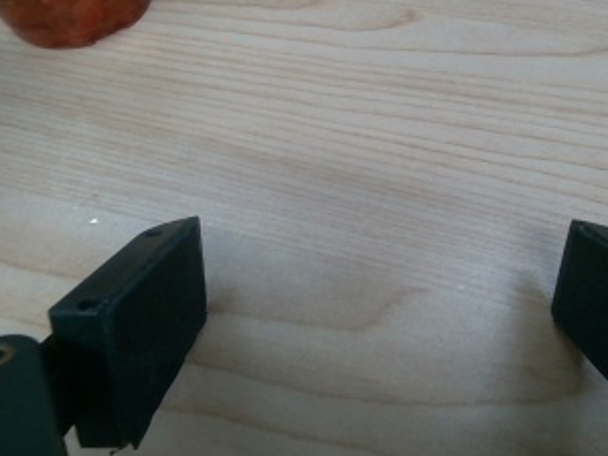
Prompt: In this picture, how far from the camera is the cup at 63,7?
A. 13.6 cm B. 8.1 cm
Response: A. 13.6 cm

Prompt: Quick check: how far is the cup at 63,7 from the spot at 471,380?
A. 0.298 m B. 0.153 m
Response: B. 0.153 m

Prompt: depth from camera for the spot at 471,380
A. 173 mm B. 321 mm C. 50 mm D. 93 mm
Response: D. 93 mm

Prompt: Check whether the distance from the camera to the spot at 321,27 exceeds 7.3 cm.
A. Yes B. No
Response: A. Yes

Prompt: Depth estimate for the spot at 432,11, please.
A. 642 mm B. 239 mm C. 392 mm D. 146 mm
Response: D. 146 mm

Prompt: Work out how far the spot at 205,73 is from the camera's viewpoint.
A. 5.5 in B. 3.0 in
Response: A. 5.5 in

